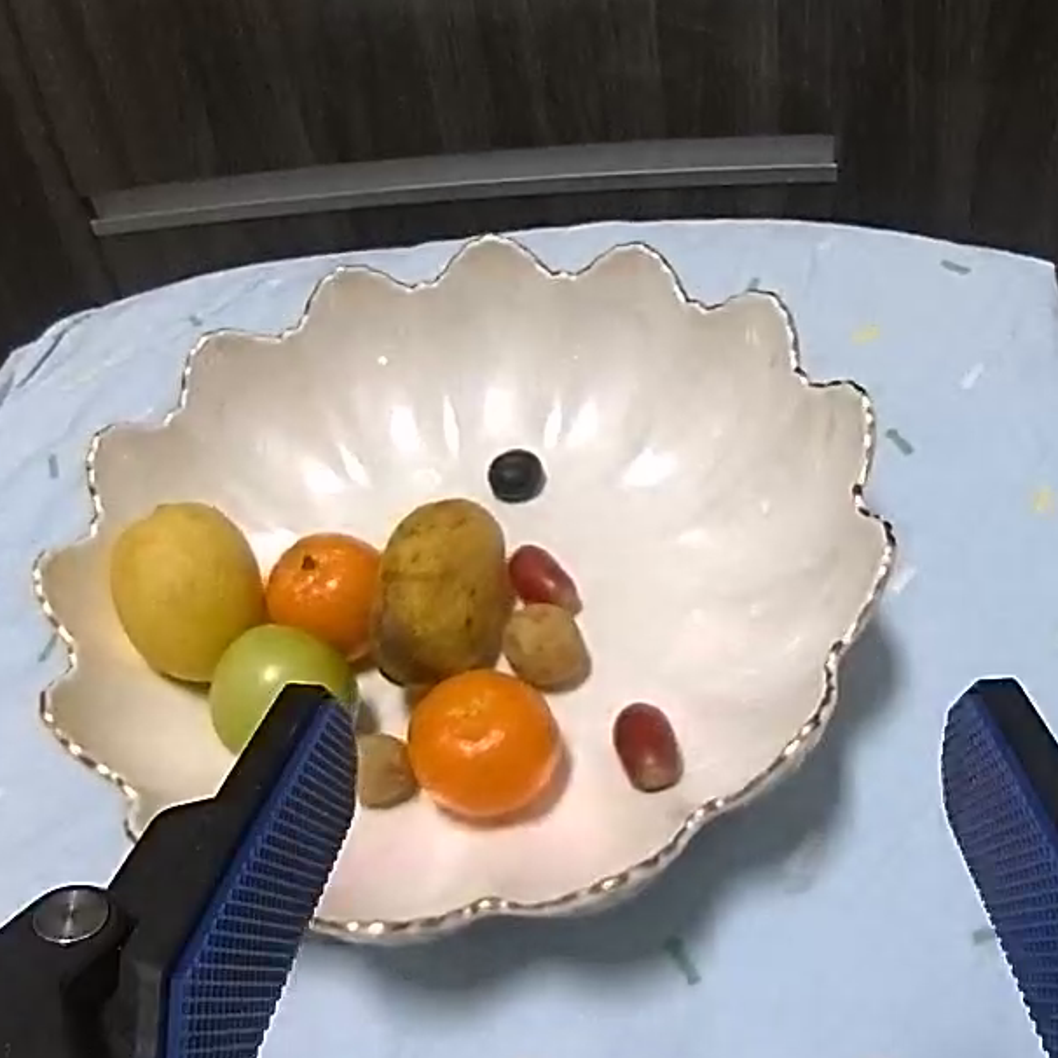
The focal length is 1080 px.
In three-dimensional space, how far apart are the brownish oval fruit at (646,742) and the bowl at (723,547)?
Just about 88 mm.

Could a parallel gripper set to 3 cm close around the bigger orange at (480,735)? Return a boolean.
false

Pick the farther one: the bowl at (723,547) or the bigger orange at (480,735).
Looks like the bowl.

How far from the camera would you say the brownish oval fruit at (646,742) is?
It's roughly 314 mm from the lens.

